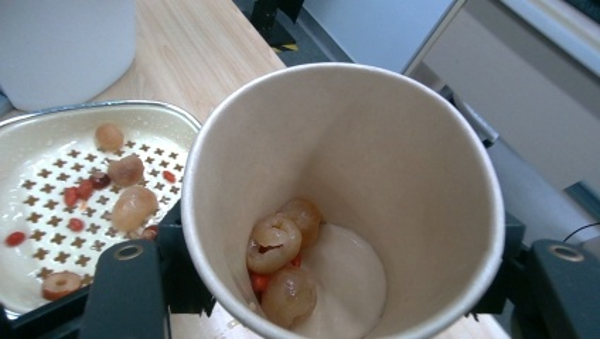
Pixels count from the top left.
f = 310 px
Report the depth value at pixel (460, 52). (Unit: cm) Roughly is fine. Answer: 127 cm
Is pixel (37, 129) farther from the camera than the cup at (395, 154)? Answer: yes
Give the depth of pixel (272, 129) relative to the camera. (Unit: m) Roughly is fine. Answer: 0.10 m
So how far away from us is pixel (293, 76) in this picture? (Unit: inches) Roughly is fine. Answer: 4 in
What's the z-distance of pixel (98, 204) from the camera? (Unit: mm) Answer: 210 mm
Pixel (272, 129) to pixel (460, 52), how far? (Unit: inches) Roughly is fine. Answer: 57 in
